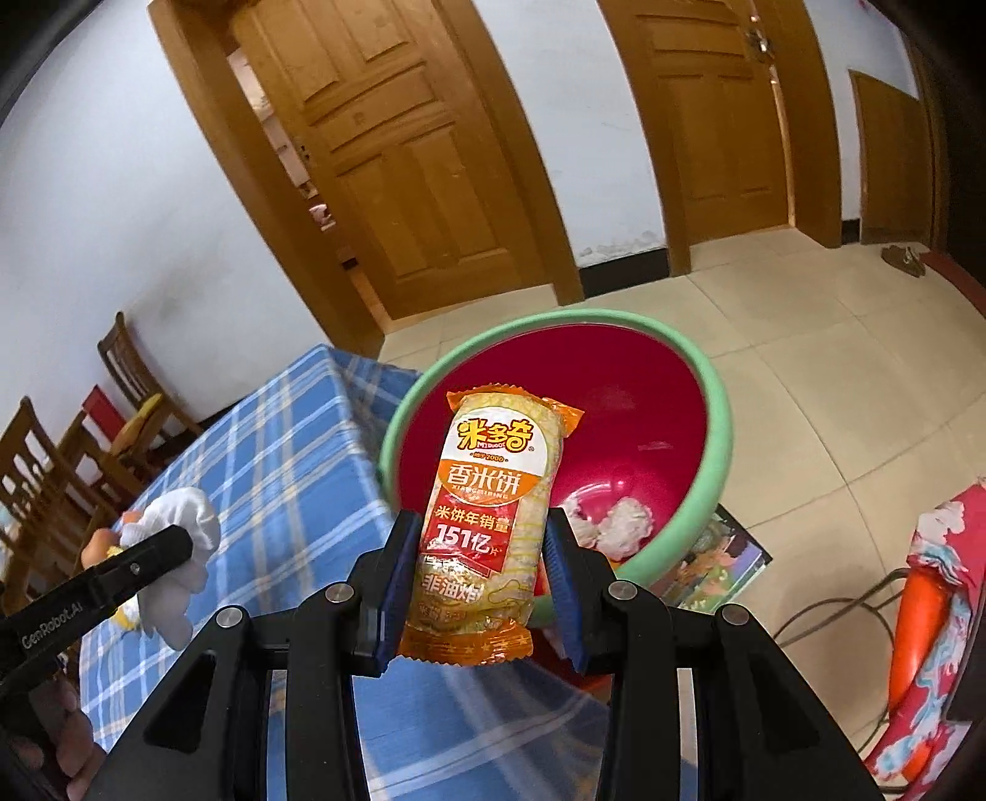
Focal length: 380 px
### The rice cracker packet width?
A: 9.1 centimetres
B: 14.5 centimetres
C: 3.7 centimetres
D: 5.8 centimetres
C

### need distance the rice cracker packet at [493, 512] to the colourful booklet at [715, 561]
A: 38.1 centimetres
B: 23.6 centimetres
A

